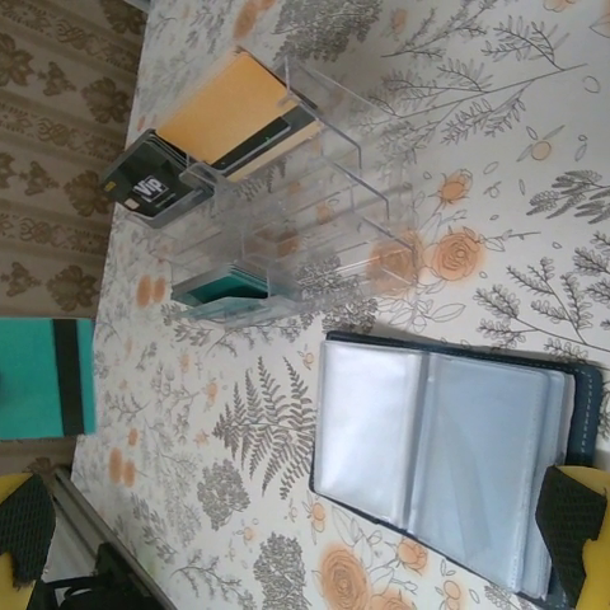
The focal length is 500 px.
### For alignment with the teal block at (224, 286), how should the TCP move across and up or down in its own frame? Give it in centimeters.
4.6 cm to the left, then 6.5 cm down

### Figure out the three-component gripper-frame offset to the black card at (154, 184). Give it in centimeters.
9.5 cm to the left, then 0.1 cm up, then 28.2 cm forward

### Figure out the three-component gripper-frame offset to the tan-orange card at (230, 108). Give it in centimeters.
3.1 cm to the left, then 5.5 cm up, then 21.0 cm forward

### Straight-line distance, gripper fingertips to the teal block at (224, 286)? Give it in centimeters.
Around 26.5 cm

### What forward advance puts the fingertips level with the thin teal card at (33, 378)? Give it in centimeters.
Around 15.2 cm

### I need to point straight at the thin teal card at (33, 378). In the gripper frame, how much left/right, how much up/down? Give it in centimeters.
13.6 cm to the left, then 7.4 cm down

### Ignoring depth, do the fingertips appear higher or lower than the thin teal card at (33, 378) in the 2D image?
Lower

